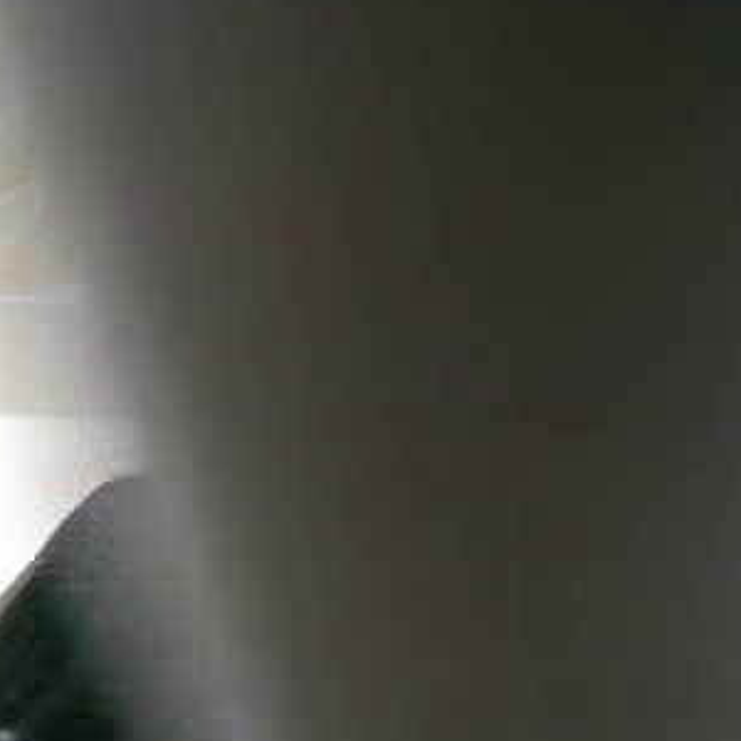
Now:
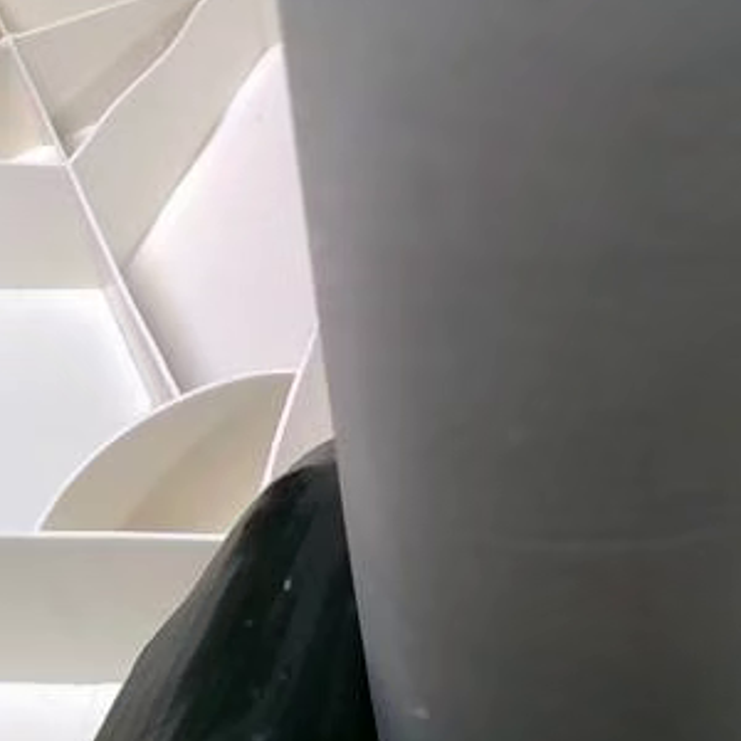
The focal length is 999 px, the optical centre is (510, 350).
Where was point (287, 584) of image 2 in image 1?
on the gripper
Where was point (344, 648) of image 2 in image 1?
on the gripper
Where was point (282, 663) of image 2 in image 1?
on the gripper
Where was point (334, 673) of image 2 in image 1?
on the gripper
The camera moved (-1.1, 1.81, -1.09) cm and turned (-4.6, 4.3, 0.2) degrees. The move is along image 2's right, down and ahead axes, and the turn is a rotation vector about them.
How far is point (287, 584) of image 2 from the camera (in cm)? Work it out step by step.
Same point in image 1: it moves with the camera, so can't triangulate
Estimated depth: about 6.3 cm
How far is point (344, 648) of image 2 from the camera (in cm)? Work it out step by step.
Same point in image 1: it moves with the camera, so can't triangulate
Estimated depth: about 6.0 cm
